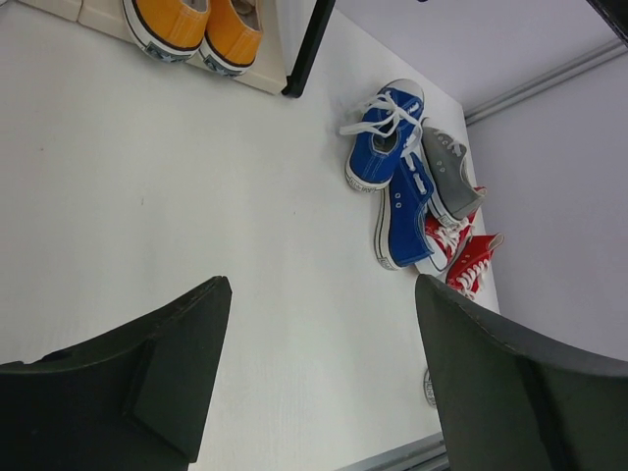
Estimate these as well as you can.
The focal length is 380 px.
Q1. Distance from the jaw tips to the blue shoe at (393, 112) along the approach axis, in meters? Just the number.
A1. 0.402

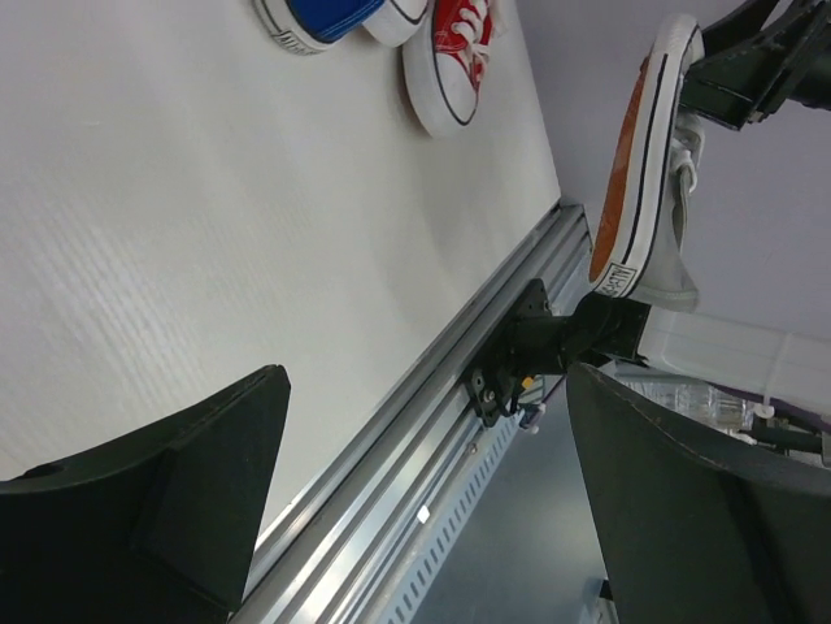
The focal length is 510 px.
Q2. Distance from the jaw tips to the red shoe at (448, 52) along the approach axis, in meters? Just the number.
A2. 0.336

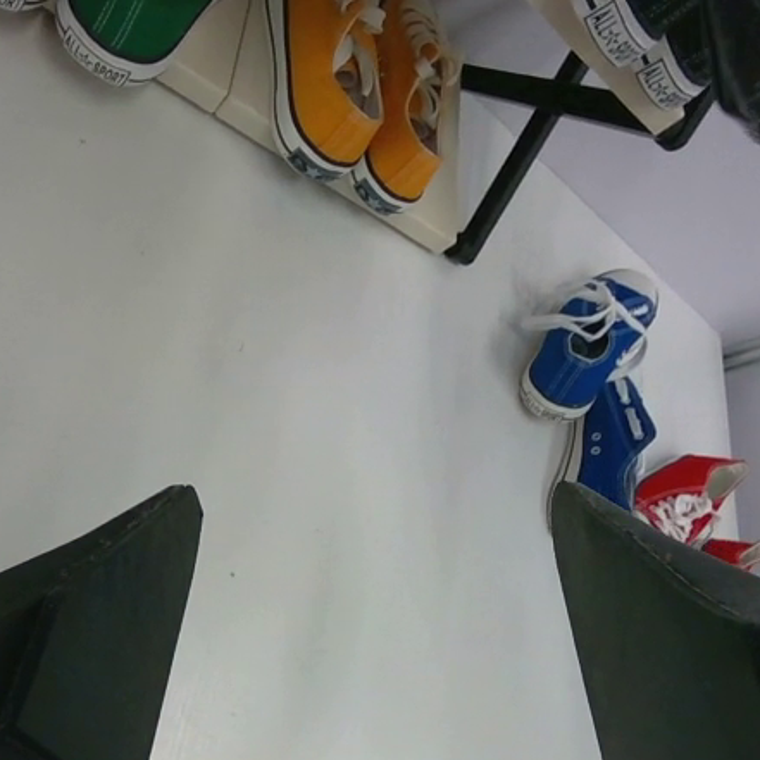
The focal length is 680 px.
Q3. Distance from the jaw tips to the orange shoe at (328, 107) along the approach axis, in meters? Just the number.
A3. 0.365

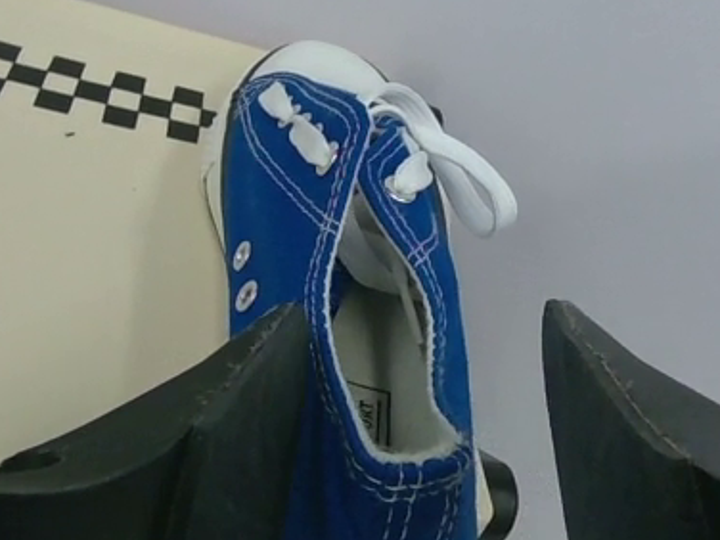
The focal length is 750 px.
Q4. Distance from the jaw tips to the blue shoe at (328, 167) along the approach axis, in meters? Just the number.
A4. 0.054

